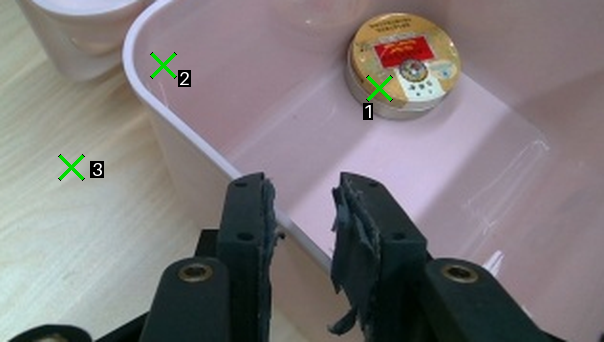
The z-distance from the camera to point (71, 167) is 9.3 inches.
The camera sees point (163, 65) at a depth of 6.5 inches.
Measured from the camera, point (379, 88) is 10.2 inches away.
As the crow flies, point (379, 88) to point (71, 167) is 7.5 inches.
